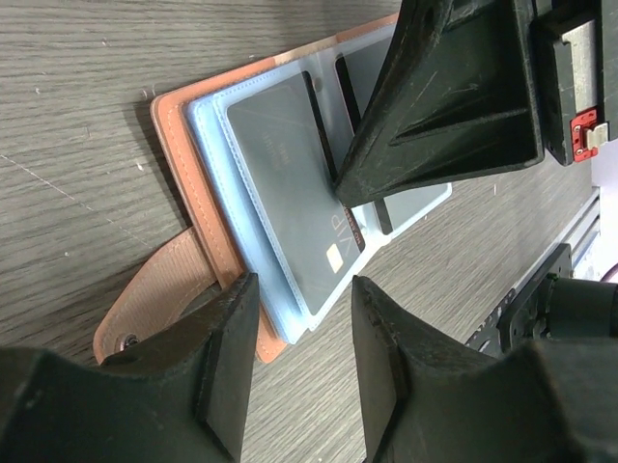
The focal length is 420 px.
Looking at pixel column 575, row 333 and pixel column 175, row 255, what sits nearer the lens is pixel column 175, row 255.
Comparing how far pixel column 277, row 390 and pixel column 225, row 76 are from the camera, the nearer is pixel column 225, row 76.
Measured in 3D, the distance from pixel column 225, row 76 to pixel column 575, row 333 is 385 mm.
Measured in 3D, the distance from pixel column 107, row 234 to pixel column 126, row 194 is 13 mm.
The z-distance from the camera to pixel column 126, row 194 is 125 mm.
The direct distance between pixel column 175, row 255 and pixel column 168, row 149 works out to 34 mm.
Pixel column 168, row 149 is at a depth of 127 mm.
